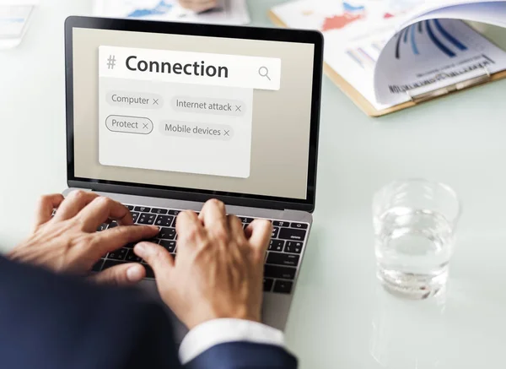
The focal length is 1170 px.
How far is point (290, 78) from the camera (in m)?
1.24
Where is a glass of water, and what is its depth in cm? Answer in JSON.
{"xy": [415, 236], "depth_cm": 122.7}
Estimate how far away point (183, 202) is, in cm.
127.8
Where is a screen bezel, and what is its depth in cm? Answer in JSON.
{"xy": [214, 34], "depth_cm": 124.7}
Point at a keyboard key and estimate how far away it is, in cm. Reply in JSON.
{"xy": [282, 259], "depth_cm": 120.0}
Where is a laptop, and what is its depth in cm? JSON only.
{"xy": [198, 131], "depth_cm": 126.2}
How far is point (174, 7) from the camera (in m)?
1.58
